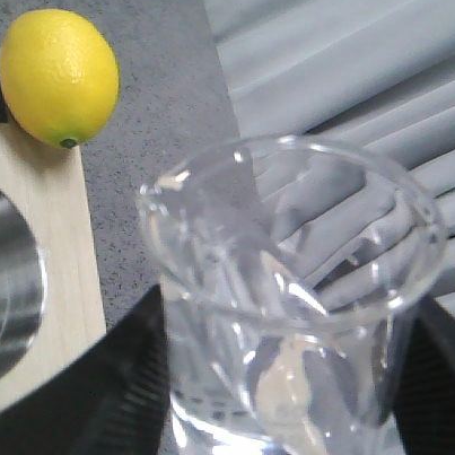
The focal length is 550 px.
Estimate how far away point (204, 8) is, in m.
0.800
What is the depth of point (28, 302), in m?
0.121
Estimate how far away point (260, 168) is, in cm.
10.4
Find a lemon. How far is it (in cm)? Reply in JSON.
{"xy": [57, 62], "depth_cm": 29.8}
